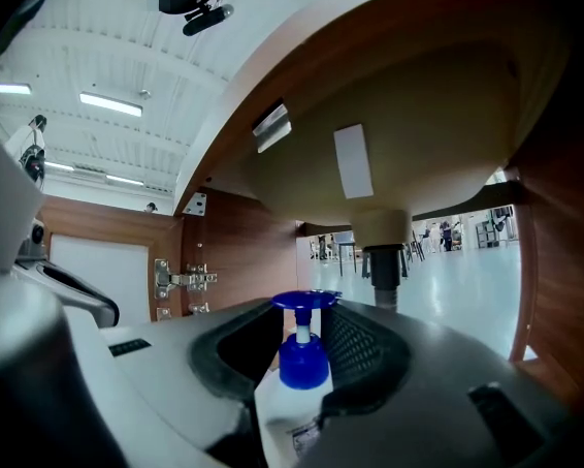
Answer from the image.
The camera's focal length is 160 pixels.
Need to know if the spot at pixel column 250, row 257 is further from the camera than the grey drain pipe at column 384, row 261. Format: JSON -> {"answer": true}
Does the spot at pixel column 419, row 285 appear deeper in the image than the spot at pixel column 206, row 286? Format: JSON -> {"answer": true}
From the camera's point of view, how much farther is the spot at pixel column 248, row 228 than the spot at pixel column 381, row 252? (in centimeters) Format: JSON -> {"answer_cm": 19.2}
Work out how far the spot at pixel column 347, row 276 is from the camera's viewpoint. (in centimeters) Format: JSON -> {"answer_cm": 179.7}
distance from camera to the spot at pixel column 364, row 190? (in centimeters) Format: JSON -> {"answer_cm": 12.4}
